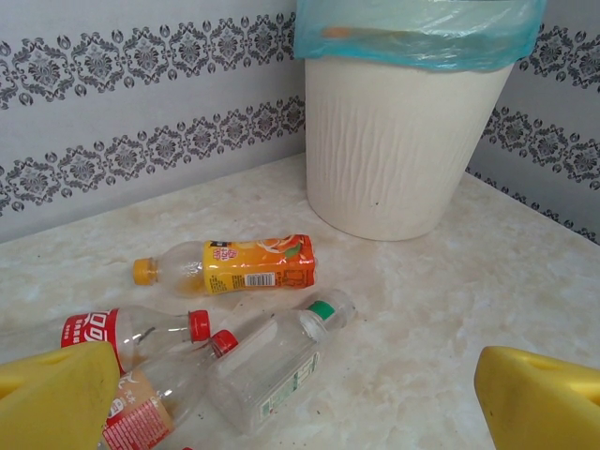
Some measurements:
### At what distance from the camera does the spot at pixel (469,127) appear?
406 mm

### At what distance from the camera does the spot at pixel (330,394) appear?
352 mm

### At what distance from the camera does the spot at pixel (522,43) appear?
349 mm

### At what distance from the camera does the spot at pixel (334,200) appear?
507 mm

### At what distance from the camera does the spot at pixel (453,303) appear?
440 mm

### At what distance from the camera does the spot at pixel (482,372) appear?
92 mm

